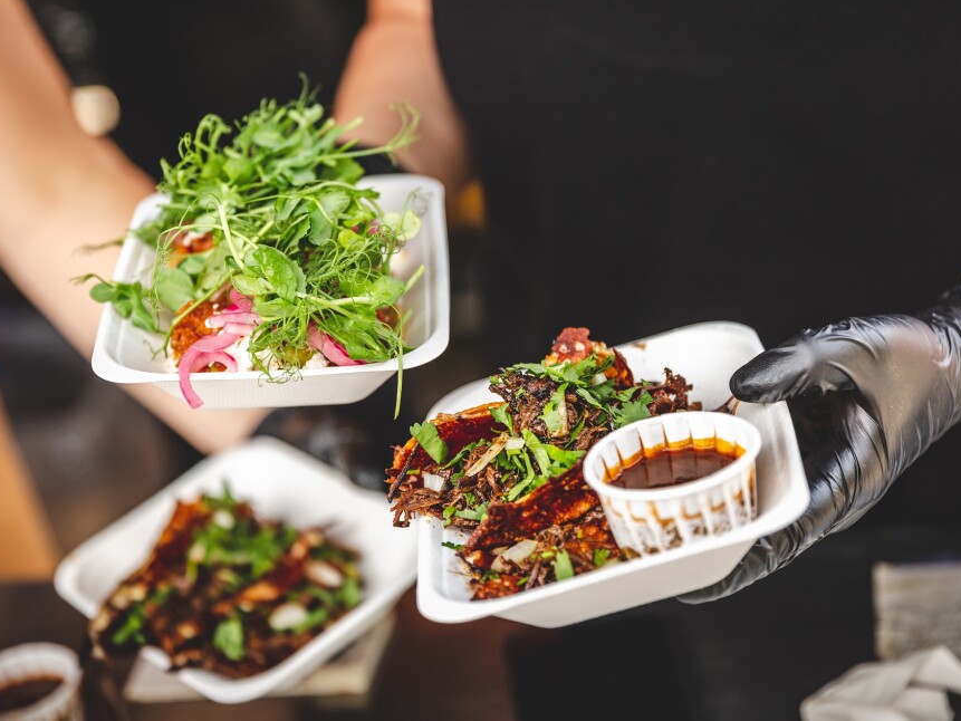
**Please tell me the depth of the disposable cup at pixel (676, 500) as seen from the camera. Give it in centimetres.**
approx. 48.2 centimeters

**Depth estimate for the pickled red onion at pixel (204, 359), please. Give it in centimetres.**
approx. 55.9 centimeters

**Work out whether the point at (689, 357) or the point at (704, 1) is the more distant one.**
the point at (704, 1)

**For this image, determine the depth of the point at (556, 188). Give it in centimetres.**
approx. 78.3 centimeters

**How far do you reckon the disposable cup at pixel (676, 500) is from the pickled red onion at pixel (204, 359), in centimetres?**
approx. 20.2 centimeters

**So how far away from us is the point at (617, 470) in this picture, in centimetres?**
approx. 51.2 centimeters

